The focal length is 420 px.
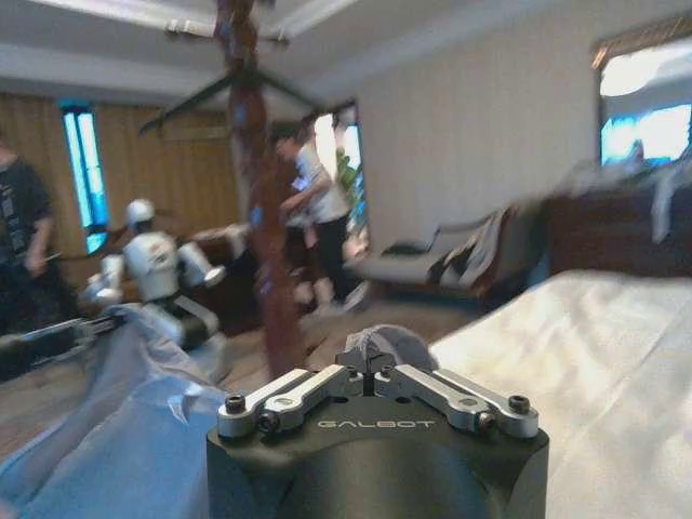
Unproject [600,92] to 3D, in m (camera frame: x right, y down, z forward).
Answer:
(1.829, -1.200, 2.952)

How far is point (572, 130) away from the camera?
10.371 ft

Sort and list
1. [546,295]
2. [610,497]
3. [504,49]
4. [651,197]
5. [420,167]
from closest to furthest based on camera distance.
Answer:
[610,497]
[546,295]
[651,197]
[504,49]
[420,167]

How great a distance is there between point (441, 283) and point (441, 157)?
1.371 m

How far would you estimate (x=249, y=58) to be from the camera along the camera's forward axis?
862 mm

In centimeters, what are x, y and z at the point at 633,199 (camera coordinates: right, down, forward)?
(177.9, -38.5, 255.3)

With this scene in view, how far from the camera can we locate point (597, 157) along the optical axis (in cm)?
305.4

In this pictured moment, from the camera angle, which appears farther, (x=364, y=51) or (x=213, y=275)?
(x=364, y=51)

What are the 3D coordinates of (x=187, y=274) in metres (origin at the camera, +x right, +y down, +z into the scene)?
(-1.030, 0.077, 2.843)

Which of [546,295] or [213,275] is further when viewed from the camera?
[213,275]

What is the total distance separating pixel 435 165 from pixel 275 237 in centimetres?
345.6

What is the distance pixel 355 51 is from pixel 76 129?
304.5 cm

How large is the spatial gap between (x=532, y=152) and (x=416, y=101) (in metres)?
1.275

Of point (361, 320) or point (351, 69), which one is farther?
point (351, 69)

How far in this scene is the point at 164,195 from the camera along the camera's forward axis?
509.5cm

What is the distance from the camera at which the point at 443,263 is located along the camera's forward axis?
334.9cm

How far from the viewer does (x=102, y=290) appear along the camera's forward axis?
227.4 cm

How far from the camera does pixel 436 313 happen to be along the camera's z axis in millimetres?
3513

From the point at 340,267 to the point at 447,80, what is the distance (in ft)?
6.448

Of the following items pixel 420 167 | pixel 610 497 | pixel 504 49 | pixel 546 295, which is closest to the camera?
pixel 610 497

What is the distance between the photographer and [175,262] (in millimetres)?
2677

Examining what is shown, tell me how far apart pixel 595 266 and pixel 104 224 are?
4.708m

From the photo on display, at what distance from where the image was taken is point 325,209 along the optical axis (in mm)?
3620
